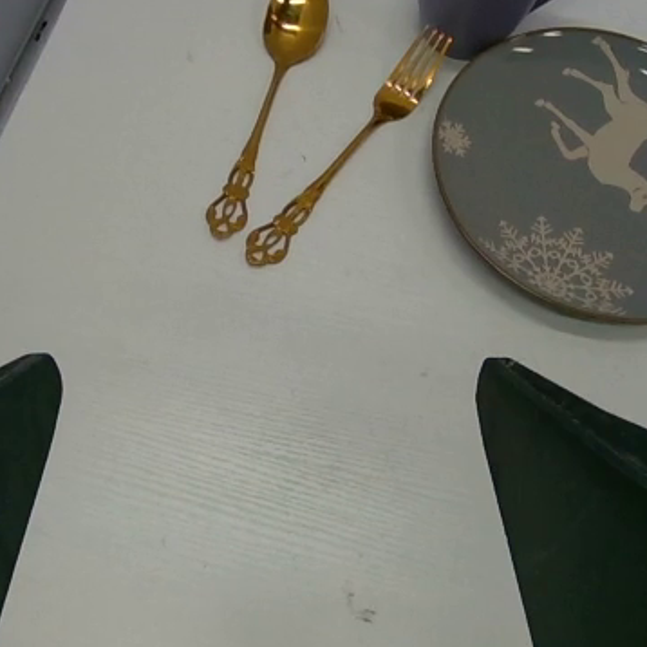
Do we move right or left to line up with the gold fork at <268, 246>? left
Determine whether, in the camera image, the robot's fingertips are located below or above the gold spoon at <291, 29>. below
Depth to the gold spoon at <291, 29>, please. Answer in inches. about 18.4 in
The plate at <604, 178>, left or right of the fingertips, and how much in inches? right 7.9 in
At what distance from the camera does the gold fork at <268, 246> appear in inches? about 16.7 in
